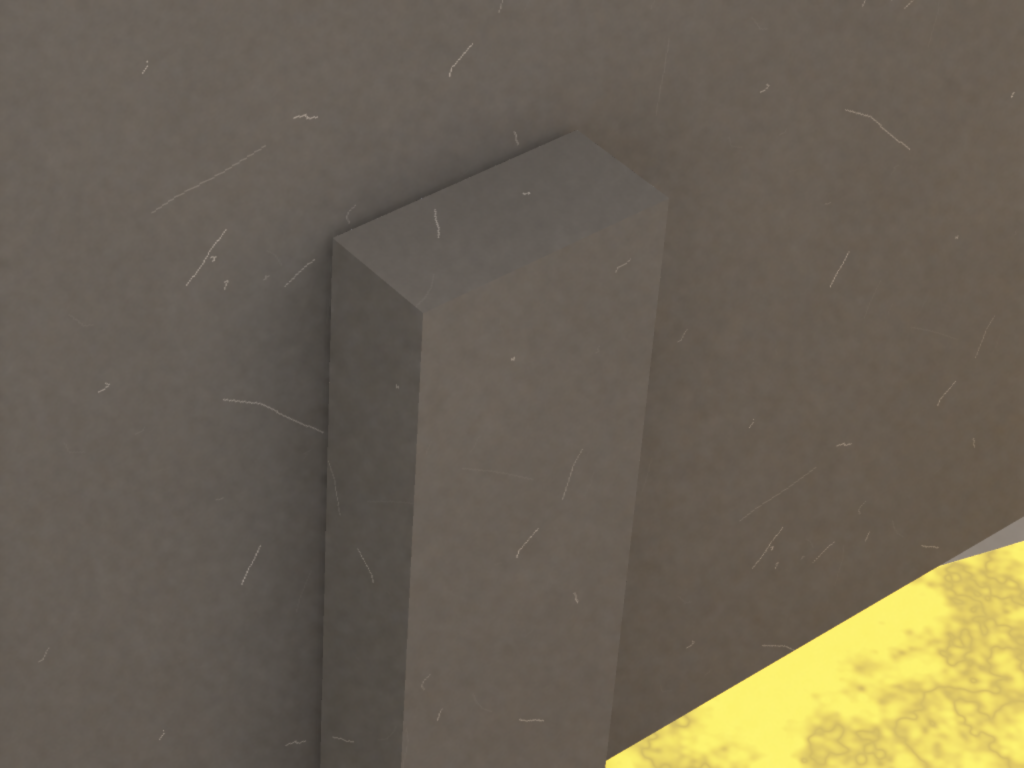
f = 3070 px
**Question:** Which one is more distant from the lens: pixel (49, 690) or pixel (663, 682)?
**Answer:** pixel (663, 682)

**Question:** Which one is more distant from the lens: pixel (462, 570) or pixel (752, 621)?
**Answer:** pixel (752, 621)

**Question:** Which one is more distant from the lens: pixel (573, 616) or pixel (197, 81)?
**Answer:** pixel (573, 616)

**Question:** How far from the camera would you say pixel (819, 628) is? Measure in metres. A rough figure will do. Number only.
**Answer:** 0.72

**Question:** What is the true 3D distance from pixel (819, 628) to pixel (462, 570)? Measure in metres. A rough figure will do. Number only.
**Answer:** 0.18

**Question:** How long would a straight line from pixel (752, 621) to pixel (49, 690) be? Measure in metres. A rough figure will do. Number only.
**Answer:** 0.21

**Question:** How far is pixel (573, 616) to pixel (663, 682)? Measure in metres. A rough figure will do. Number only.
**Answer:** 0.10

